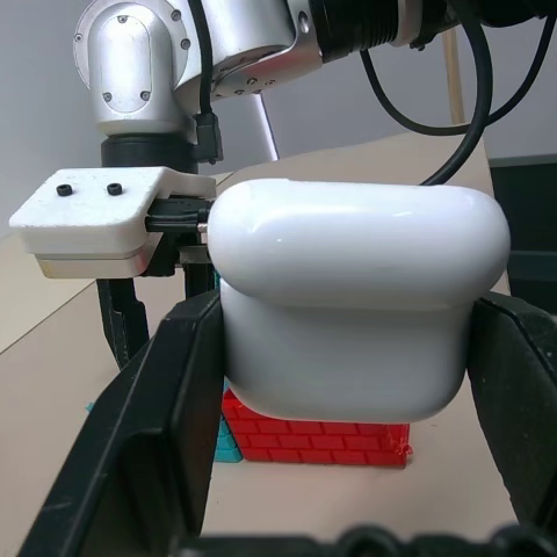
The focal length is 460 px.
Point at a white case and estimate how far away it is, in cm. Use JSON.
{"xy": [356, 302], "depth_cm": 7.8}
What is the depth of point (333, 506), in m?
0.17
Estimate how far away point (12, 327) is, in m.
0.43
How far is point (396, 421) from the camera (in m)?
0.09
